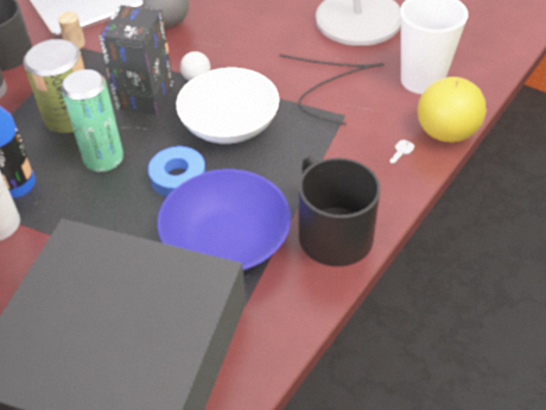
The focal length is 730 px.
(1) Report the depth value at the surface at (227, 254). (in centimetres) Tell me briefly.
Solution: 85.7 cm.
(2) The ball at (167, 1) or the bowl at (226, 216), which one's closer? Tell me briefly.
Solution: That would be the bowl.
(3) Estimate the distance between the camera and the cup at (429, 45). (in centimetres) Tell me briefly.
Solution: Roughly 96.7 cm.
